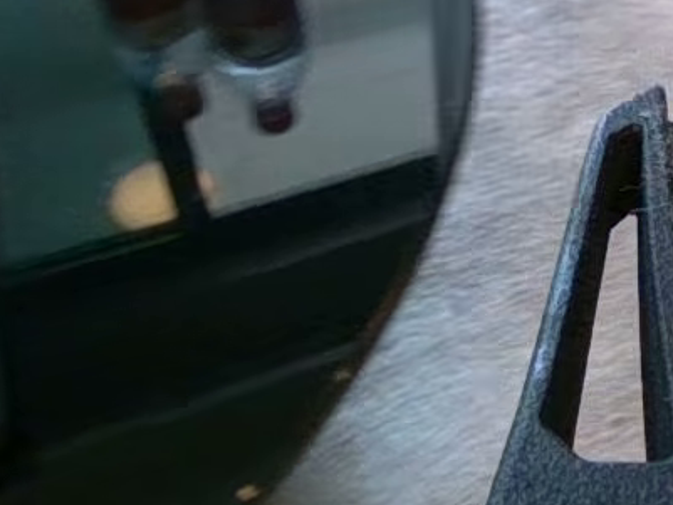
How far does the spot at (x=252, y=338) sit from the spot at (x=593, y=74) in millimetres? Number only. 846
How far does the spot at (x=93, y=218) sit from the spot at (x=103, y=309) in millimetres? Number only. 50
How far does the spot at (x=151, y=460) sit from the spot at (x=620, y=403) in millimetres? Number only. 583
